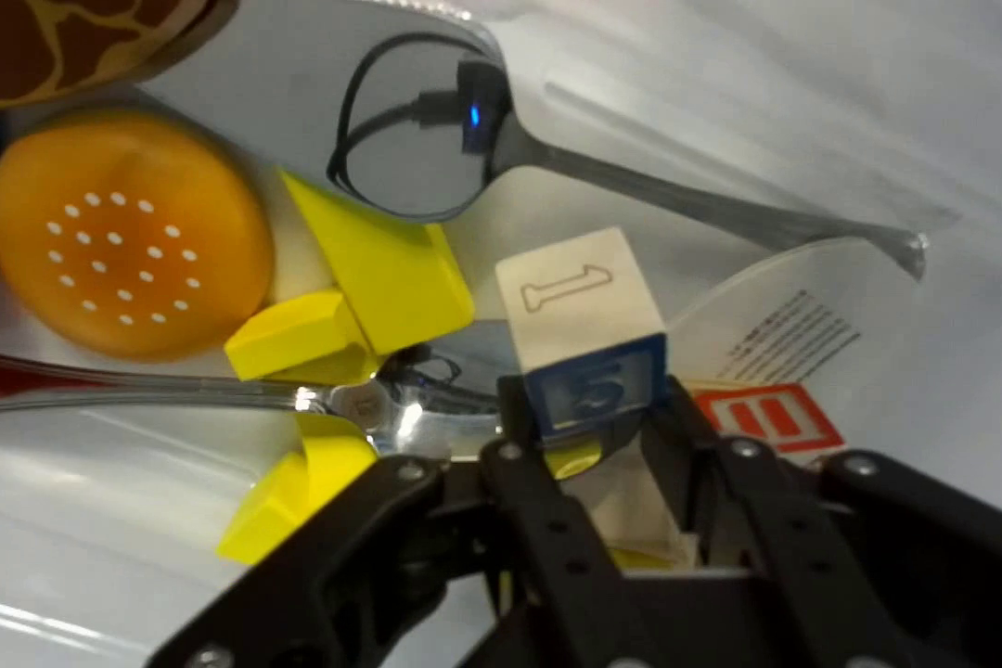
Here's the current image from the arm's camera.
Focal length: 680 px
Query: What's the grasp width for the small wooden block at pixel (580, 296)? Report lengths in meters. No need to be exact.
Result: 0.03 meters, roughly.
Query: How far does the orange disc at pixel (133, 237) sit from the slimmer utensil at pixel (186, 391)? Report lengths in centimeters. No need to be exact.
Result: It comes to 6 centimeters.
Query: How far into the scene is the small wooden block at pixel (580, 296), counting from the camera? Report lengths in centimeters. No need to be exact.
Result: Depth: 14 centimeters.
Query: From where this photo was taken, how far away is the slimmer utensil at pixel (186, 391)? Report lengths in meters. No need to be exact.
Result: The slimmer utensil at pixel (186, 391) sits about 0.21 meters away.
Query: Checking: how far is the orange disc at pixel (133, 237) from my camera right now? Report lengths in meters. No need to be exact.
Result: It's roughly 0.17 meters from the lens.
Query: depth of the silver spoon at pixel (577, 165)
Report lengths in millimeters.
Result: That's 183 millimeters.
